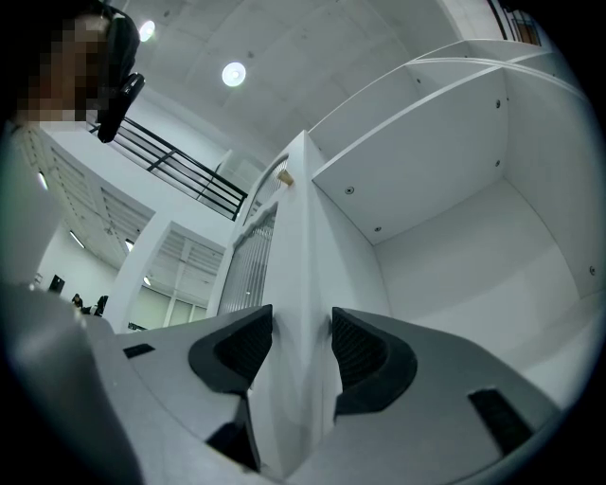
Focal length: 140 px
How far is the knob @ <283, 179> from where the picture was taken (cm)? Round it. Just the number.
19
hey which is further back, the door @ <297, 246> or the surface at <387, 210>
surface at <387, 210>
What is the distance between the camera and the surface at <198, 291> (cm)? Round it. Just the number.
349
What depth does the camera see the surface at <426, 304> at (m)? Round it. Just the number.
0.20
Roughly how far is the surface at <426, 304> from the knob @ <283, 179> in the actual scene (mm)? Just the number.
321
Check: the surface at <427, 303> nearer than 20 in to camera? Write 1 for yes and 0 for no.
1
